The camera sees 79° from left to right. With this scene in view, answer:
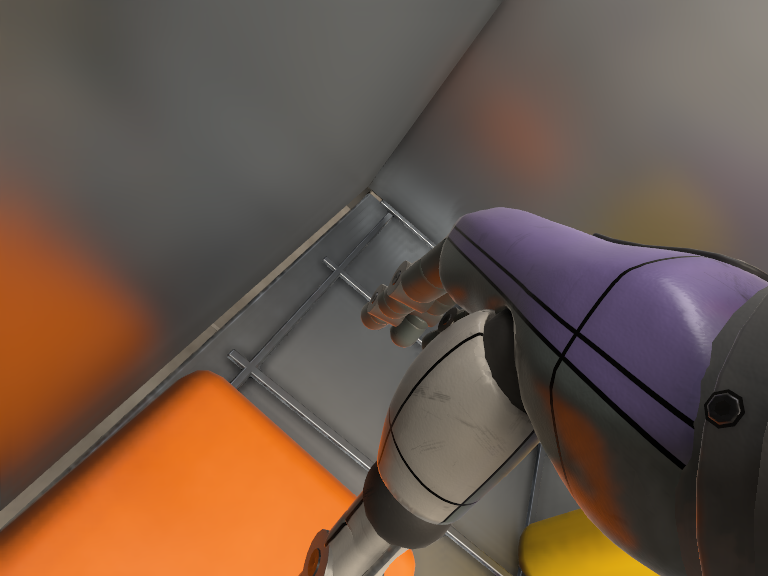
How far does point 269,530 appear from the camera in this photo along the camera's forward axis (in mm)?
258

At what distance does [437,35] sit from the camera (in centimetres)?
30.3

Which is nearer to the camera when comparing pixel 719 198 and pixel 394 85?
pixel 394 85

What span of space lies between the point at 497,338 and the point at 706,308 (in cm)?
3.5

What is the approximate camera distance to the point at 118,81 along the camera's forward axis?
0.299 ft

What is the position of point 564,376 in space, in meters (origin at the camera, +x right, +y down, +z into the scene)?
(0.026, 0.013, 0.068)

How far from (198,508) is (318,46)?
23.0 cm

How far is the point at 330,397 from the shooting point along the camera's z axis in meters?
0.386

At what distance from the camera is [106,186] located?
0.371 feet

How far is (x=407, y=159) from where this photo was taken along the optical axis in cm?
54.9

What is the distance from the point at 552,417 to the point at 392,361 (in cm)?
38.0

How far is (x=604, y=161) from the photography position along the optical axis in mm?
469

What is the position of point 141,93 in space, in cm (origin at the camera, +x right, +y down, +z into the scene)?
(-5.2, -4.2, 9.9)

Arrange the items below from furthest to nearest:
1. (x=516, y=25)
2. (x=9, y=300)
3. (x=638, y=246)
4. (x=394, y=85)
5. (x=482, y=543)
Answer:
(x=516, y=25)
(x=482, y=543)
(x=394, y=85)
(x=9, y=300)
(x=638, y=246)

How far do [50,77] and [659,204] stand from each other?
20.43 inches

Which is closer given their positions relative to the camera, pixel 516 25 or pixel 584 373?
pixel 584 373

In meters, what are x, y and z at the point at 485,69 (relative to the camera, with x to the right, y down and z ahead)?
(0.102, -0.220, 0.466)

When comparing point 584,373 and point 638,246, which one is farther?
point 638,246

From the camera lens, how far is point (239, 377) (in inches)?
13.55

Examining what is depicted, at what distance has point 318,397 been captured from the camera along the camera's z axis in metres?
0.380

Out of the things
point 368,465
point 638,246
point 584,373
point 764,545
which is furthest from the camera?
point 368,465

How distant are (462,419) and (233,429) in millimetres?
225

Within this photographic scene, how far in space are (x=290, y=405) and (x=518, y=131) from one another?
356 mm
